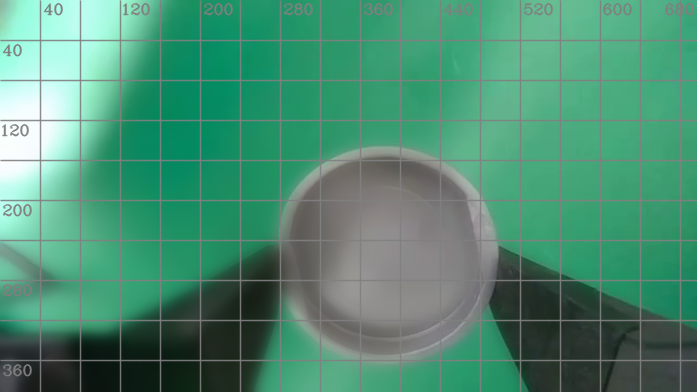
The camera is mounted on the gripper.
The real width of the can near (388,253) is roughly 6.1 cm.
